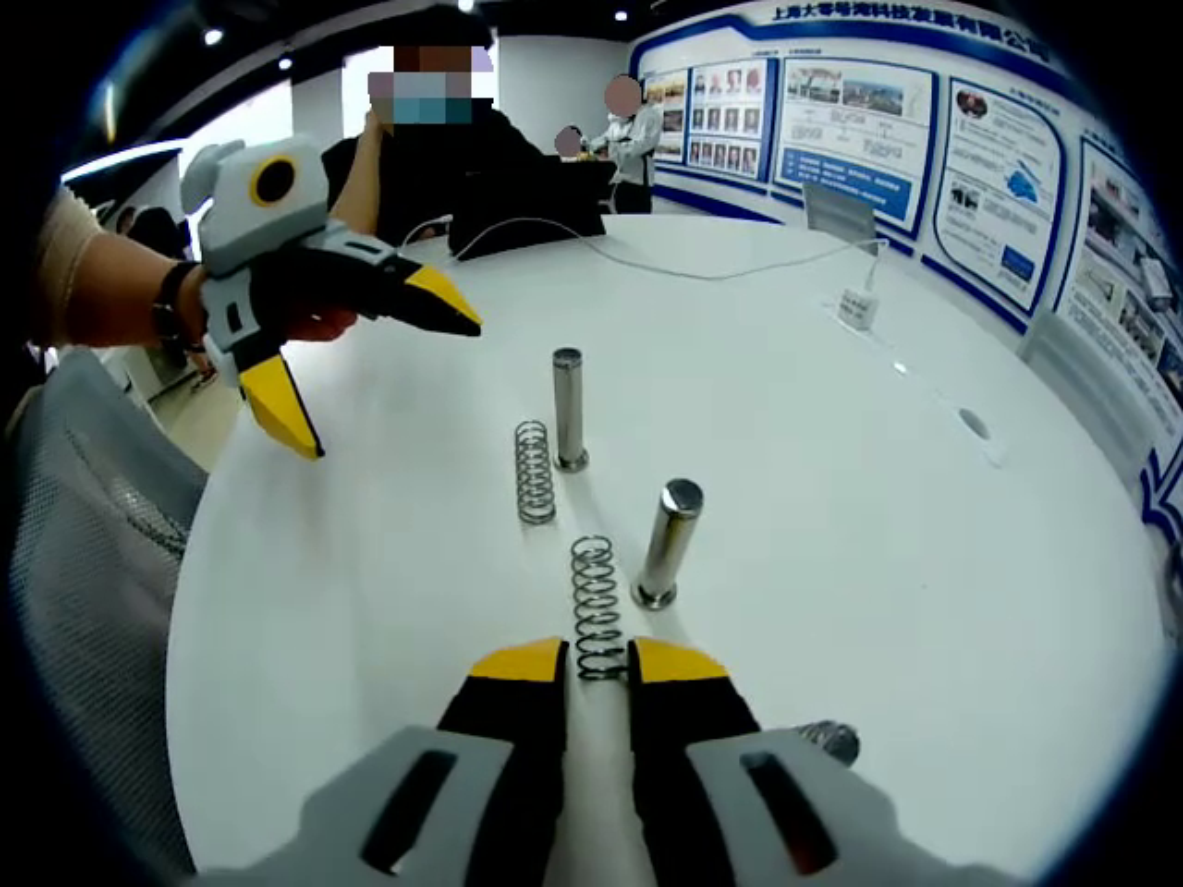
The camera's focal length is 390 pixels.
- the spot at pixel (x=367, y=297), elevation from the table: 2.9 inches
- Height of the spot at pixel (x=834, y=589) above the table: 0.0 inches
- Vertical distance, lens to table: 5.3 inches
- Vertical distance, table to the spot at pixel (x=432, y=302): 2.7 inches
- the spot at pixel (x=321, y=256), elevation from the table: 4.1 inches
